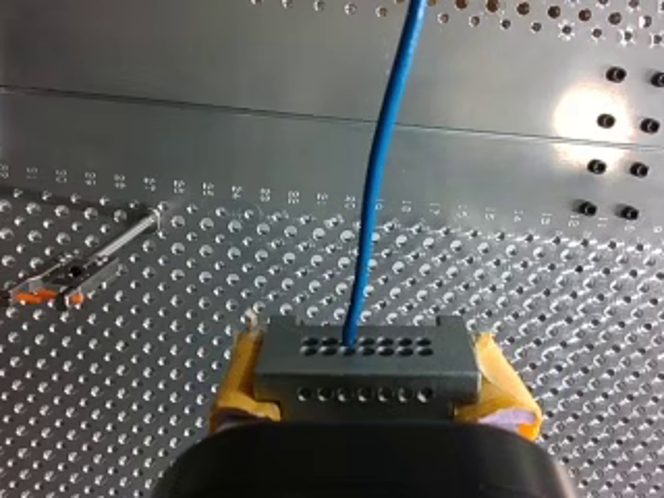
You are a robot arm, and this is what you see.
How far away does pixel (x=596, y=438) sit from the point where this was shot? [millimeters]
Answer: 489 millimeters
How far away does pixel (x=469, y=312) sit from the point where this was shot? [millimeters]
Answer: 460 millimeters
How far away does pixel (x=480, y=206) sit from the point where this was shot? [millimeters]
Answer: 437 millimeters
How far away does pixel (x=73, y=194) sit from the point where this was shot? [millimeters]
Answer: 444 millimeters
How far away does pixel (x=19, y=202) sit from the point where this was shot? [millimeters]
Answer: 447 millimeters
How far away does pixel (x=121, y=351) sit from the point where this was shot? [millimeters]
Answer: 478 millimeters
